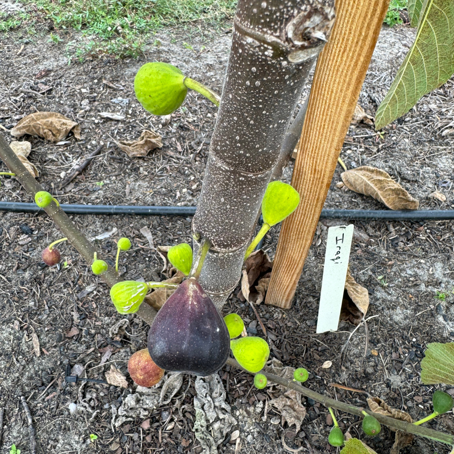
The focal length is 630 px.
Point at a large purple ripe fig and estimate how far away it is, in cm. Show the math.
Location: (189, 333)
Edge pixels: (184, 281), (193, 373)
Apparent size = sqrt((193 - 184)**2 + (373 - 281)**2) = 92 px
Real size ~ 5.3 cm
Distance = focal length * real size / apparent size = 630 * 5.3 / 92 = 36.3 cm
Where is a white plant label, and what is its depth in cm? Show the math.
Location: (334, 276)
Edge pixels: (324, 332), (341, 225)
Apparent size = sqrt((341 - 324)**2 + (332 - 225)**2) = 108 px
Real size ~ 8.9 cm
Distance = focal length * real size / apparent size = 630 * 8.9 / 108 = 51.9 cm
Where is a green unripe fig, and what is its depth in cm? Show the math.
Location: (159, 87)
Edge pixels: (143, 65), (176, 109)
Apparent size = sqrt((176 - 143)**2 + (109 - 65)**2) = 55 px
Real size ~ 3.2 cm
Distance = focal length * real size / apparent size = 630 * 3.2 / 55 = 36.7 cm
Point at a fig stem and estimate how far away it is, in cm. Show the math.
Location: (200, 259)
Edge pixels: (193, 277), (207, 238)
Apparent size = sqrt((207 - 193)**2 + (277 - 238)**2) = 41 px
Real size ~ 2.5 cm
Distance = focal length * real size / apparent size = 630 * 2.5 / 41 = 38.4 cm
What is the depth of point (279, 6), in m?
0.266
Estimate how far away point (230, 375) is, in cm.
54.0
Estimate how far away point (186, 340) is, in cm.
35.4
